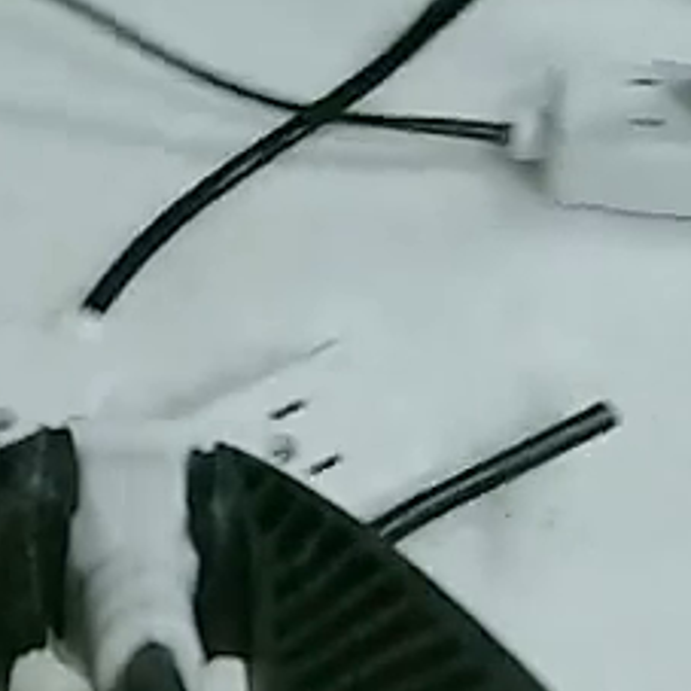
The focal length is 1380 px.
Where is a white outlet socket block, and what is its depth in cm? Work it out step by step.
Location: (634, 144)
Opposite edges: (664, 213), (674, 64)
Size in the image = √((674 - 664)² + (213 - 64)²) = 149 px
Physical size ≈ 3.2 cm
Distance = focal length · physical size / size in the image = 1380 · 3.2 / 149 = 29.6 cm
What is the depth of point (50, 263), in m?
0.298
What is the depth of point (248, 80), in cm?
33.0
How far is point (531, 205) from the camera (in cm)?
30.1
